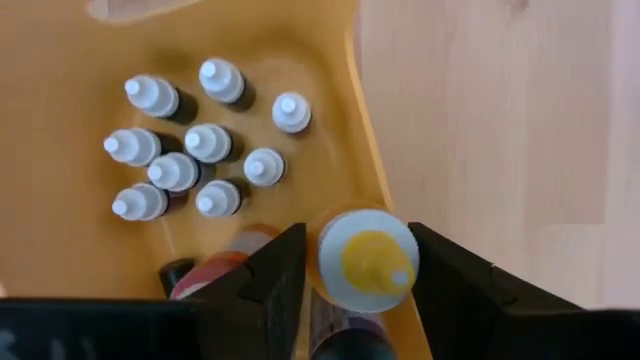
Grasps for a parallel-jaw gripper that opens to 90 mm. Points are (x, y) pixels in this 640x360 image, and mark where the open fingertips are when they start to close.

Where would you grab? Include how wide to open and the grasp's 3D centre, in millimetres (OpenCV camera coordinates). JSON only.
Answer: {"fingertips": [[293, 89], [293, 151]], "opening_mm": 34, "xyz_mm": [-16, -34, 174]}

